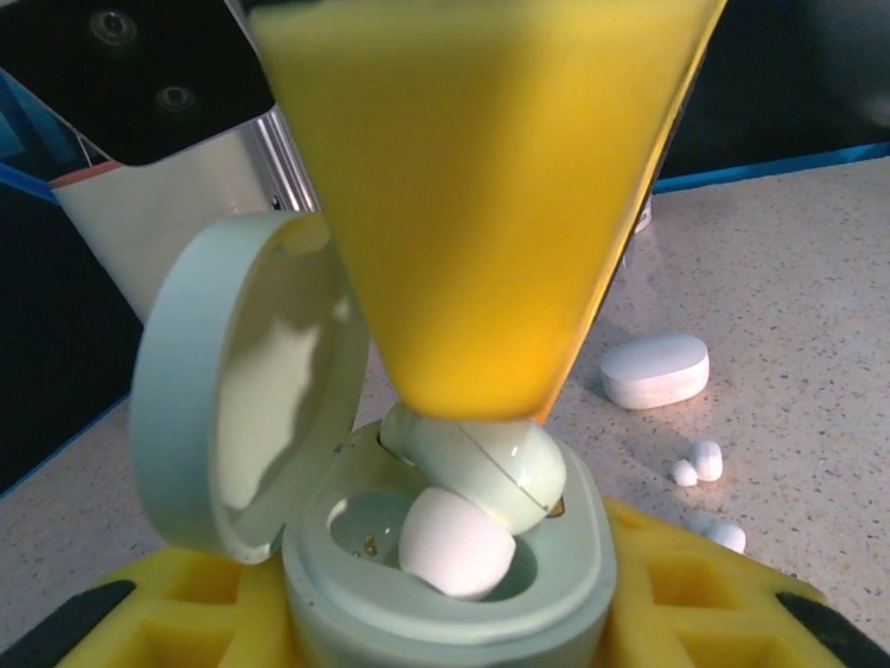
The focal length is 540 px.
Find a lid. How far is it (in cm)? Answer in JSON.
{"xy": [237, 476], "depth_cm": 6.4}
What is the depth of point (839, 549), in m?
0.208
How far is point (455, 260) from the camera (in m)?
0.045
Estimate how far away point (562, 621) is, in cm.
5.3
